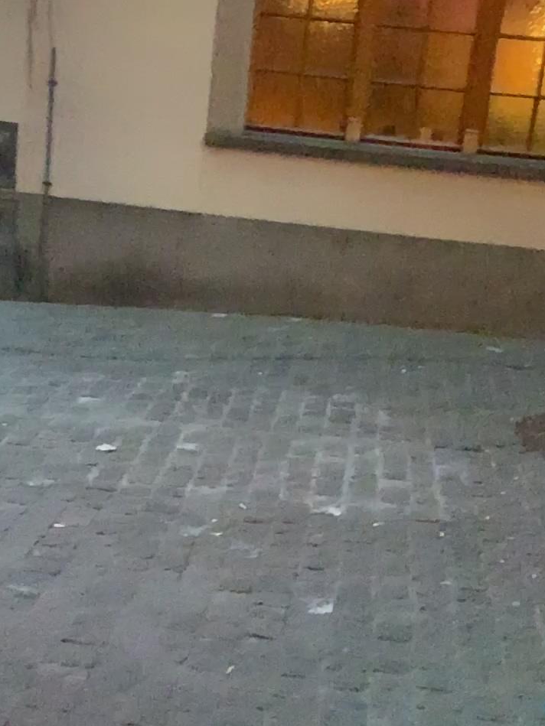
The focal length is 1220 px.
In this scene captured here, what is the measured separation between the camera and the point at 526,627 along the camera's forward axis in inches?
130

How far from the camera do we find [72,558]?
11.7 feet

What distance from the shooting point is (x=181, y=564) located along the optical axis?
11.8 ft

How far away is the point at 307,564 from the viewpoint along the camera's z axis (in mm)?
3669

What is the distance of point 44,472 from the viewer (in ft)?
14.2

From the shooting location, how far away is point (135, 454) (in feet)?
15.2

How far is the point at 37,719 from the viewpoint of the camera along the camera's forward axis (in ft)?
8.57
